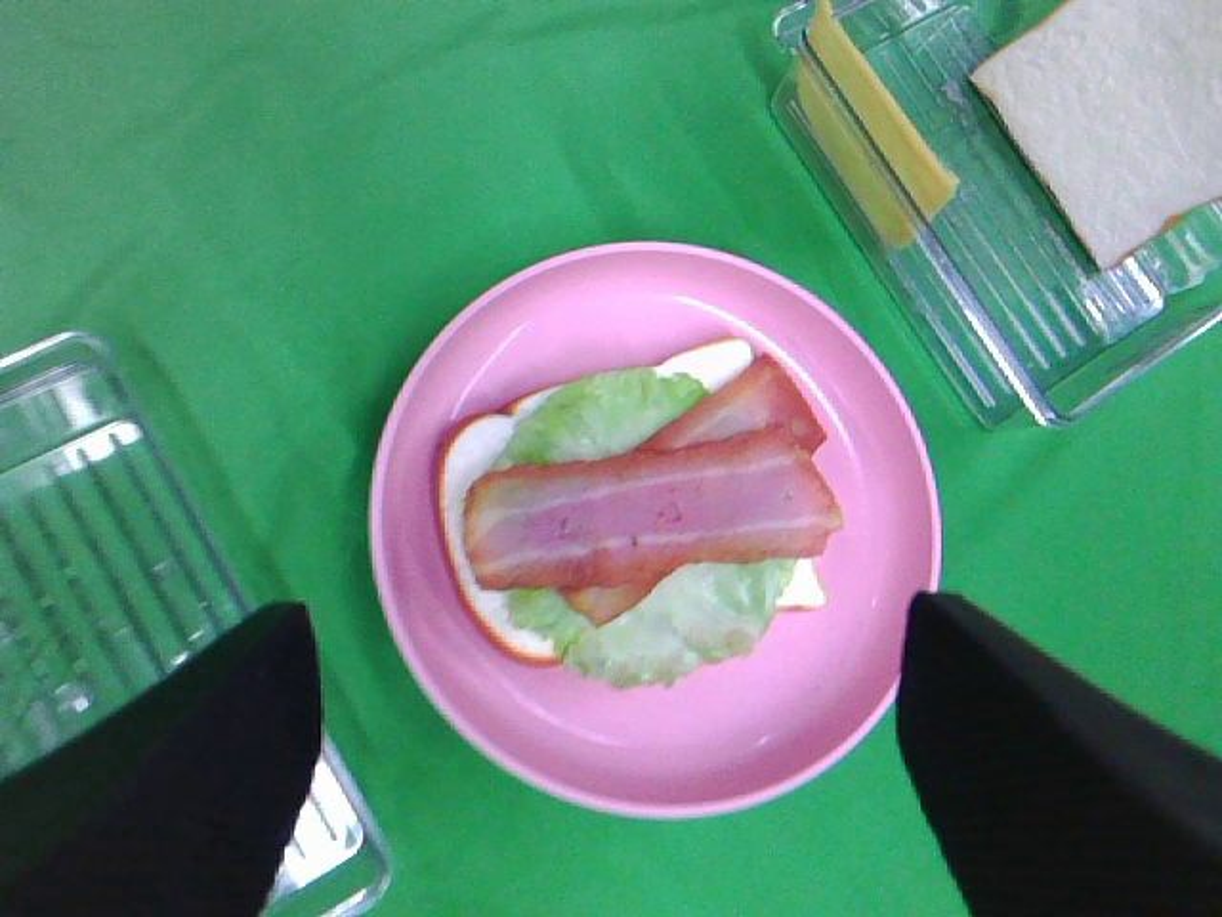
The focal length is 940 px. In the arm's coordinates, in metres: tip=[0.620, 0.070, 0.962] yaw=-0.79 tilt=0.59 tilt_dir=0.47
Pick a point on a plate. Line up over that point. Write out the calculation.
Plate: pixel (749, 726)
Spot straight below the gripper: (467, 622)
Error right in the picture ≈ 0.106 m
Error up in the picture ≈ -0.037 m
Picture right, in the arm's axes = (cos(yaw), sin(yaw)) = (cos(-0.79), sin(-0.79)) = (0.704, -0.710)
Picture up, in the arm's axes = (-sin(yaw), cos(yaw)) = (0.710, 0.704)
Move = error right · picture right + error up · picture up = 0.106 · (0.704, -0.710) + (-0.037) · (0.710, 0.704) = (0.048, -0.101) m
Target = tip + move = (0.620, 0.070) + (0.048, -0.101) = (0.668, -0.031) m
Length of the move = √(0.048² + (-0.101)²) = 0.112 m
Lined up to begin with (within 0.02 m)? 0.112 ≥ 0.02, so no
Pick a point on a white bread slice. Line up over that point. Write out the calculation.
White bread slice: pixel (1104, 94)
Spot straight below the gripper: (467, 622)
Error right in the picture ≈ 0.249 m
Error up in the picture ≈ 0.215 m
Picture right, in the arm's axes = (cos(yaw), sin(yaw)) = (cos(-0.79), sin(-0.79)) = (0.704, -0.710)
Picture up, in the arm's axes = (-sin(yaw), cos(yaw)) = (0.710, 0.704)
Move = error right · picture right + error up · picture up = 0.249 · (0.704, -0.710) + 0.215 · (0.710, 0.704) = (0.328, -0.025) m
Target = tip + move = (0.620, 0.070) + (0.328, -0.025) = (0.948, 0.045) m
Length of the move = √(0.328² + (-0.025)²) = 0.329 m
Lined up to begin with (within 0.02 m)? 0.329 ≥ 0.02, so no
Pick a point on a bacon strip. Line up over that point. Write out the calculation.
Bacon strip: pixel (745, 497)
Spot straight below the gripper: (467, 622)
Error right in the picture ≈ 0.095 m
Error up in the picture ≈ 0.045 m
Picture right, in the arm's axes = (cos(yaw), sin(yaw)) = (cos(-0.79), sin(-0.79)) = (0.704, -0.710)
Picture up, in the arm's axes = (-sin(yaw), cos(yaw)) = (0.710, 0.704)
Move = error right · picture right + error up · picture up = 0.095 · (0.704, -0.710) + 0.045 · (0.710, 0.704) = (0.099, -0.036) m
Target = tip + move = (0.620, 0.070) + (0.099, -0.036) = (0.719, 0.034) m
Length of the move = √(0.099² + (-0.036)²) = 0.105 m
Lined up to begin with (within 0.02 m)? 0.105 ≥ 0.02, so no
